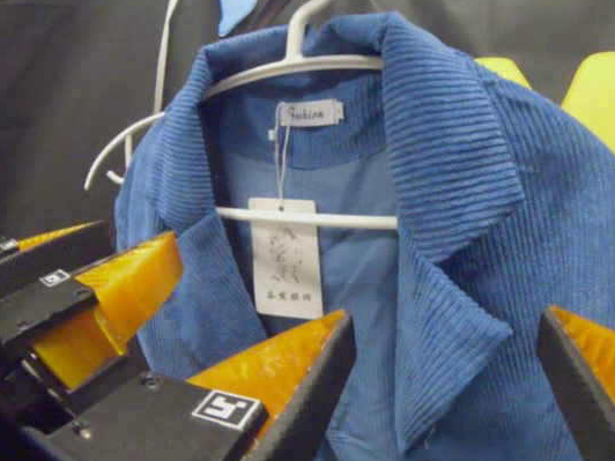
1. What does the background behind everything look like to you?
It is a dark, nearly black surface that looks like fabric.
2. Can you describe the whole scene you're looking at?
A blue corduroy jacket with wide lapels is on a white hanger, with a pale paper tag hanging from its neck. Black and orange gripper fingers reach in from the lower left and the right edge. Behind the jacket is a dark background, with some bright yellow shapes at the upper right.
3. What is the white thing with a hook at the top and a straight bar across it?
A clothes hanger.
4. If I'm looking through this camera, how far away is the white paper tag at (286, 255), in cm?
25.8
